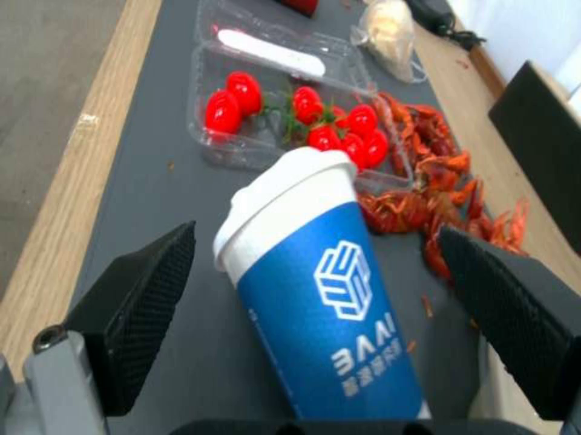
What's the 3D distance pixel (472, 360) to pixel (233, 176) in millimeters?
227 mm
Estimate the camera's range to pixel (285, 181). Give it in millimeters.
144 mm
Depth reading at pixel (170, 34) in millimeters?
307 mm
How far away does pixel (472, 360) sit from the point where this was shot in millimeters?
239 mm
